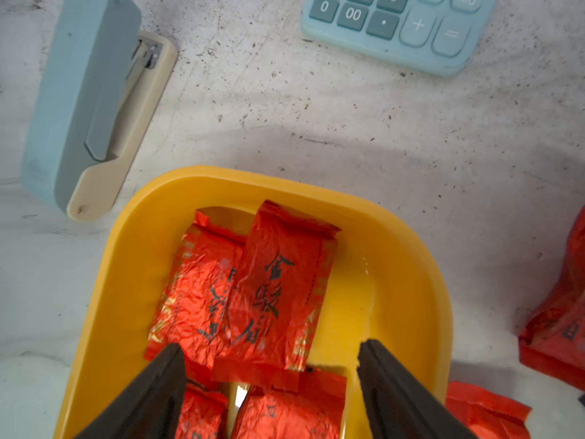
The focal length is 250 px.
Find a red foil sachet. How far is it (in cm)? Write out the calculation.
Pixel: (275, 415)
Opposite edges: (242, 404), (344, 404)
Size in the image = 344 − 242 = 102 px
Physical size ≈ 6.1 cm
Depth = focal length × physical size / size in the image = 250 × 6.1 / 102 = 15.0 cm
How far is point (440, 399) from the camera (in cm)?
9.6
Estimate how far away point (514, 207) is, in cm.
15.6
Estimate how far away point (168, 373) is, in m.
0.080
